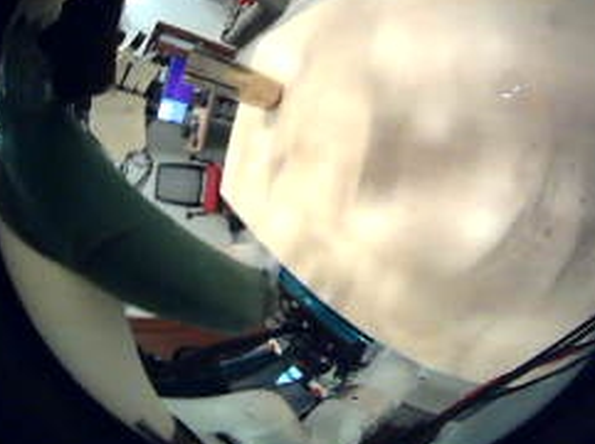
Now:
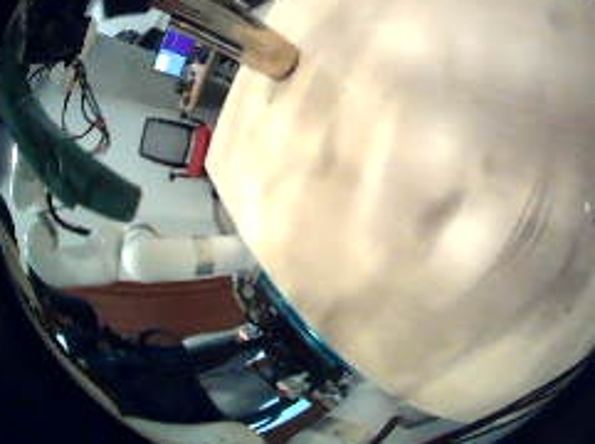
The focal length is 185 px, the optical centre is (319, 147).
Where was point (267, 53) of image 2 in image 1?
[259, 90]
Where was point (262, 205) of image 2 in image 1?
[273, 209]
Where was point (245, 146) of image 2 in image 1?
[254, 167]
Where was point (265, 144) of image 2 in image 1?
[269, 161]
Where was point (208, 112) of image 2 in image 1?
[214, 151]
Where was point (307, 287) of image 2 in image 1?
[316, 263]
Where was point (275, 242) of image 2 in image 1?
[287, 235]
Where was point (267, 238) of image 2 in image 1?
[281, 233]
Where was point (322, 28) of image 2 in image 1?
[297, 63]
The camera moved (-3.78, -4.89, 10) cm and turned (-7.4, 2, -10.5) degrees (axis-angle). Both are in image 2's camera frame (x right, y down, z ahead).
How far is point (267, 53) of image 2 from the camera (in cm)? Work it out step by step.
Match in image 1: (259, 90)
Lens distortion: too large to triangulate
Estimated depth: about 35.5 cm
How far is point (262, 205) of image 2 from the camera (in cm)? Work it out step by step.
Match in image 1: (273, 209)
Lens distortion: small
Corrected for the turn = (273, 209) rotated by (7.4, -2, 10.5) degrees = (259, 174)
Parallax in y = 174 - 205 = -31 px
Pixels from centre = 174 - 147 = 27 px
Depth = (focal length * move down - pixels from centre * move ahead) / parallax = (185 * (-4.89) - 27 * 10) / (-31) = (-904.65 - 270) / (-31) = -1174.65 / (-31) = 37.9 cm
